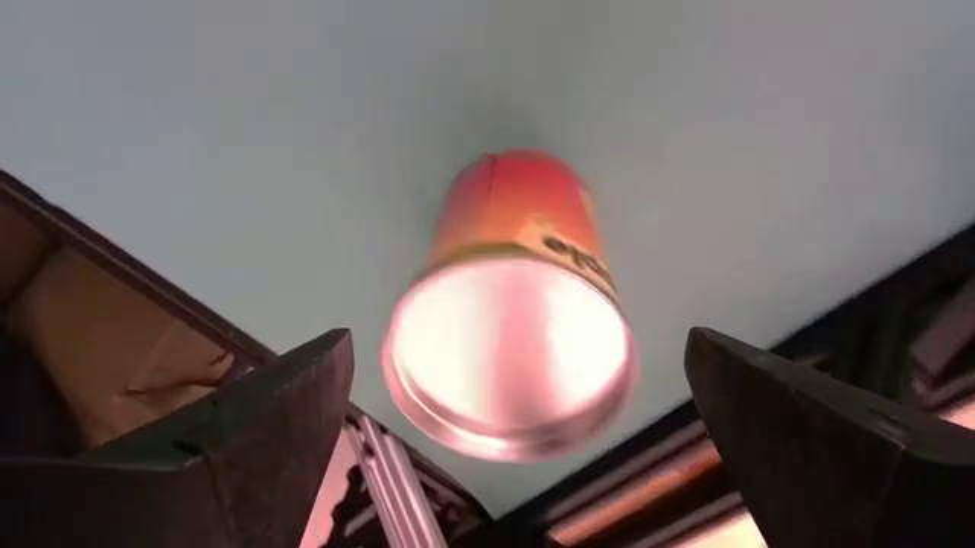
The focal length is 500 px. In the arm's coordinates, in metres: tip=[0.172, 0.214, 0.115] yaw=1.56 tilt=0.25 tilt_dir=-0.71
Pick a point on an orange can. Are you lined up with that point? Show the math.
Orange can: at (518, 305)
Spot straight below the gripper: (541, 291)
Error right in the picture ≈ -0.006 m
Error up in the picture ≈ -0.005 m
Picture right, in the arm's axes = (cos(yaw), sin(yaw)) = (cos(1.56), sin(1.56)) = (0.011, 1.000)
Picture up, in the arm's axes = (-sin(yaw), cos(yaw)) = (-1.000, 0.011)
Move = error right * picture right + error up * picture up = -0.006 * (0.011, 1.000) + (-0.005) * (-1.000, 0.011) = (0.005, -0.006) m
Target = tip + move = (0.172, 0.214) + (0.005, -0.006) = (0.177, 0.208) m
Length of the move = sqrt(0.005^2 + (-0.006)^2) = 0.008 m
Lined up (within 0.02 m)? 0.008 < 0.02, so yes
